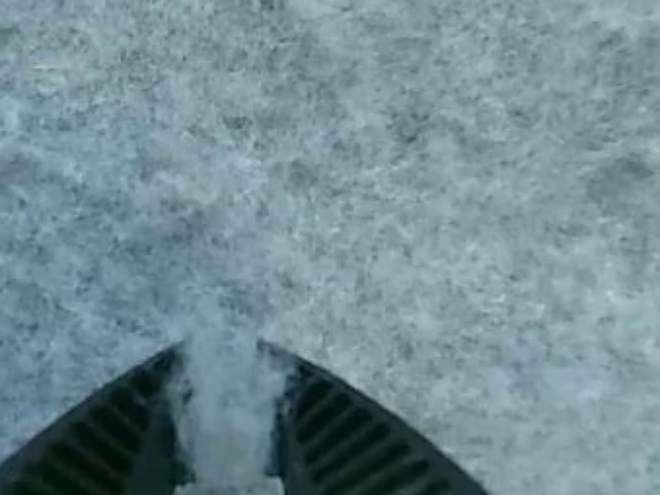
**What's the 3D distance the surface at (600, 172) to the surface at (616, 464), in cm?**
4.3

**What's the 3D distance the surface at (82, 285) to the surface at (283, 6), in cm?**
5.2

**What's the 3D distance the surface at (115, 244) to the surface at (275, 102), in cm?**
3.2

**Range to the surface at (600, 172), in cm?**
13.4

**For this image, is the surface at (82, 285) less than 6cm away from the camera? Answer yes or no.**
No.

